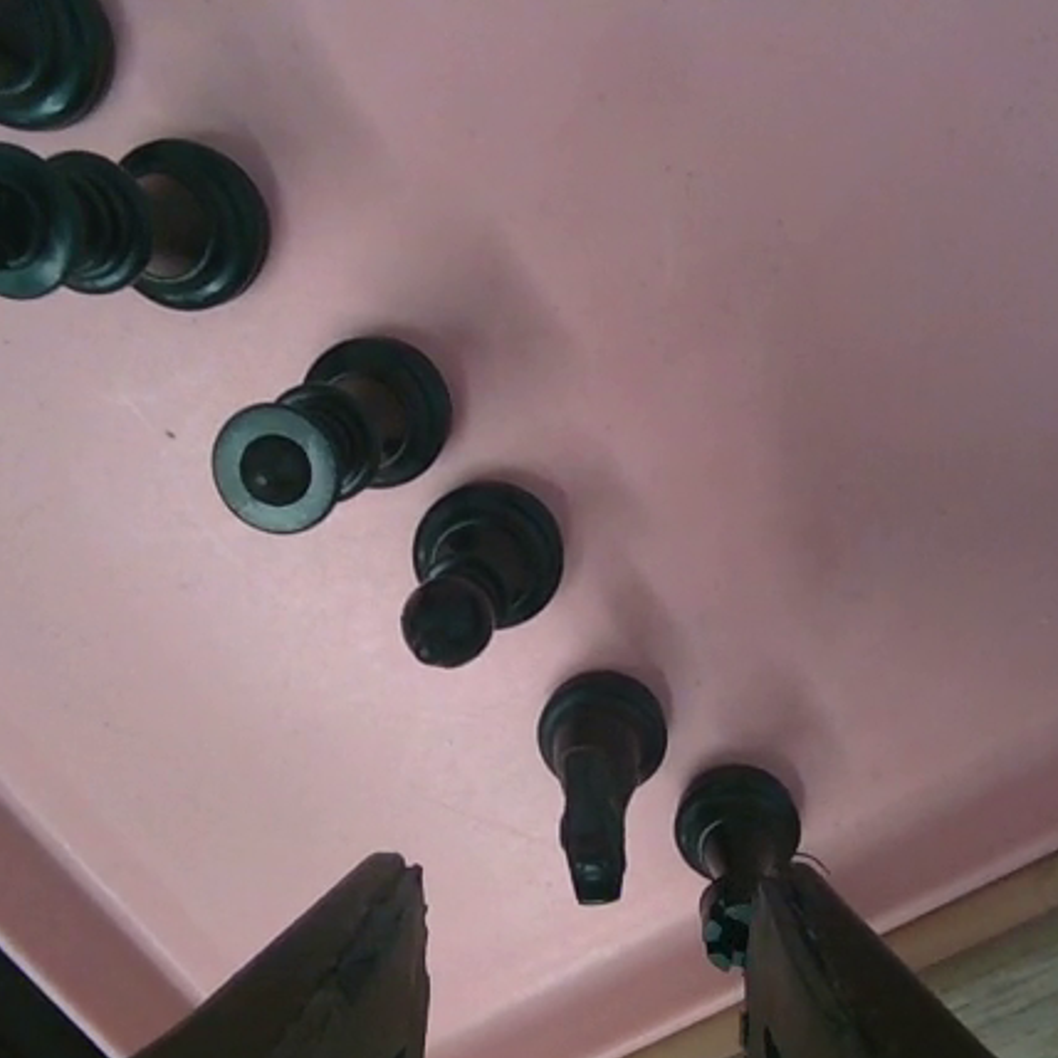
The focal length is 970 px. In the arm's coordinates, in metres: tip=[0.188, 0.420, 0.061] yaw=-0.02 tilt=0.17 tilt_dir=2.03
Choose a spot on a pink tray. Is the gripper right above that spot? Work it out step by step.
Pink tray: at (915, 325)
Going straight down, the gripper lands at: (606, 829)
Error right in the picture ≈ 0.035 m
Error up in the picture ≈ 0.055 m
Picture right, in the arm's axes = (cos(yaw), sin(yaw)) = (cos(-0.02), sin(-0.02)) = (1.000, -0.020)
Picture up, in the arm's axes = (-sin(yaw), cos(yaw)) = (0.020, 1.000)
Move = error right × picture right + error up × picture up = 0.035 × (1.000, -0.020) + 0.055 × (0.020, 1.000) = (0.036, 0.054) m
New position = tip + move = (0.188, 0.420) + (0.036, 0.054) = (0.224, 0.474) m
Length of the move = √(0.036² + 0.054²) = 0.065 m
Lined up (within 0.02 m)? 0.065 ≥ 0.02, so no
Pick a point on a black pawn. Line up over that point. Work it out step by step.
Black pawn: at (25, 45)
Going straight down, the gripper lands at: (606, 829)
Error right in the picture ≈ -0.066 m
Error up in the picture ≈ 0.084 m
Picture right, in the arm's axes = (cos(yaw), sin(yaw)) = (cos(-0.02), sin(-0.02)) = (1.000, -0.020)
Picture up, in the arm's axes = (-sin(yaw), cos(yaw)) = (0.020, 1.000)
Move = error right × picture right + error up × picture up = -0.066 × (1.000, -0.020) + 0.084 × (0.020, 1.000) = (-0.064, 0.085) m
New position = tip + move = (0.188, 0.420) + (-0.064, 0.085) = (0.124, 0.505) m
Length of the move = √((-0.064)² + 0.085²) = 0.106 m
Lined up before the move (within 0.02 m)? 0.106 ≥ 0.02, so no
